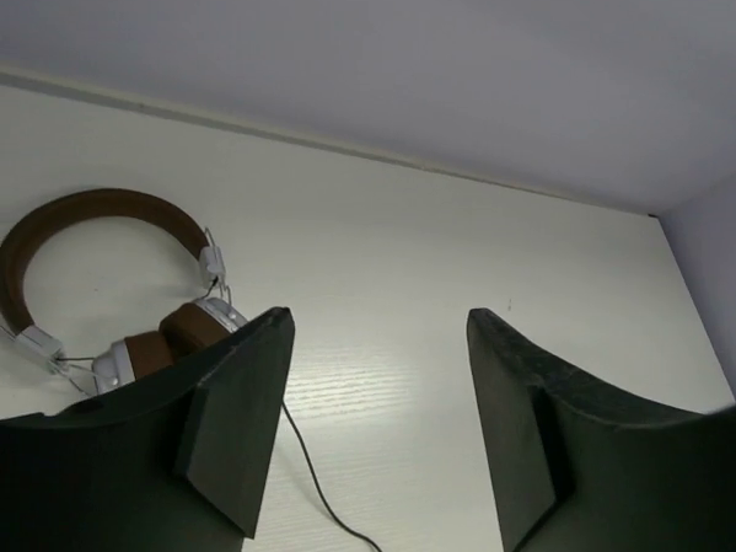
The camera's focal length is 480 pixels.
**Question:** Which way is the headphones, left or right of the gripper jaws?
**Answer:** left

**Question:** Measure the gap from the fingertips to the brown headband. Report lengths in inches. Leave out the unit.
**Answer:** 14.1

**Question:** Along the gripper's pointing direction, how far is the fingertip plane from the headphones, in inches? Leave out the unit.
**Answer:** 4.1

